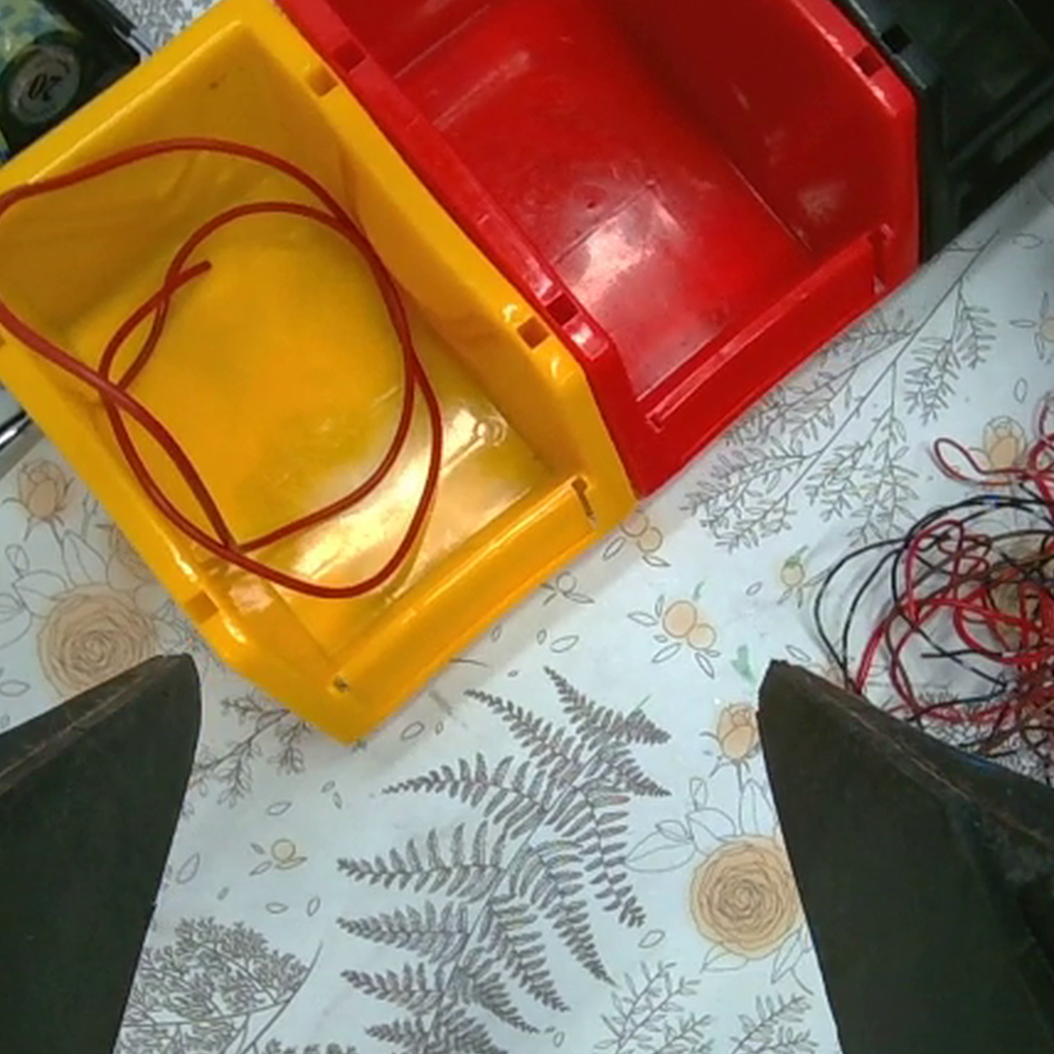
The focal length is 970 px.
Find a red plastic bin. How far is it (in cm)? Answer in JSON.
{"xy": [673, 151], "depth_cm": 33.9}
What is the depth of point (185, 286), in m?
0.327
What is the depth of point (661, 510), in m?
0.337
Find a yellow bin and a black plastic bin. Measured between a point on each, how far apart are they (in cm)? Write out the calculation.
Yellow bin: pixel (274, 375), depth ~ 32.8 cm
Black plastic bin: pixel (1013, 55), depth ~ 33.5 cm
Difference across the image ~ 28.1 cm
Depth difference = 33.5 - 32.8 = 0.7 cm
Distance = sqrt(difference across the image**2 + depth difference**2) = sqrt(28.1**2 + 0.7**2) = 28.1 cm
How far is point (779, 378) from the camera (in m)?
0.309
